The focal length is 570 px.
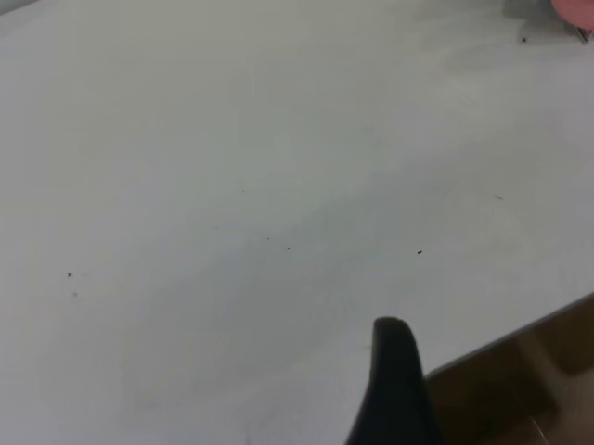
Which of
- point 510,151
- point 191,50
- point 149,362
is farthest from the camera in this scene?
point 191,50

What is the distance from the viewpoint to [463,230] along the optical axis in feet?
1.52

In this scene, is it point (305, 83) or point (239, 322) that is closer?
point (239, 322)

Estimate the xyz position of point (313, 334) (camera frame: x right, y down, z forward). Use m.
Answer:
(0.008, 0.081, 0.439)

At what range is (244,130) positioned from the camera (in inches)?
21.06

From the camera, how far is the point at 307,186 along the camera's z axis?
19.66 inches

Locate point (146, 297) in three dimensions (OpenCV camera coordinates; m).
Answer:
(-0.129, 0.056, 0.467)

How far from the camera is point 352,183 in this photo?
497mm

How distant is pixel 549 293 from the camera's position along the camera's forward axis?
1.428 feet

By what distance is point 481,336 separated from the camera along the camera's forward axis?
42.5 cm

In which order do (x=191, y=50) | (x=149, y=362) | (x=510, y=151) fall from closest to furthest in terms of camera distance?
(x=149, y=362) < (x=510, y=151) < (x=191, y=50)

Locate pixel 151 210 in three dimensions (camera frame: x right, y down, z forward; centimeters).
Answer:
(-13.4, -1.6, 50.5)

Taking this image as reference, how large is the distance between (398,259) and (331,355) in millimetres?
95

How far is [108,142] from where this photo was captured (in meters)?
0.55

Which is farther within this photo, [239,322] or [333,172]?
[333,172]

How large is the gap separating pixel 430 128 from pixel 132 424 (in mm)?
349

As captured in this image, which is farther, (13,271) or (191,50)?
(191,50)

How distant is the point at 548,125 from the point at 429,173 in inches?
4.52

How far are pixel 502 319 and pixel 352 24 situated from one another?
1.089 ft

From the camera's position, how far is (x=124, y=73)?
583 millimetres

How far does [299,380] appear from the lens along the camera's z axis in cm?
42.4

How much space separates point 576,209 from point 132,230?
1.221ft

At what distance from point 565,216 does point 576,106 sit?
4.52 inches
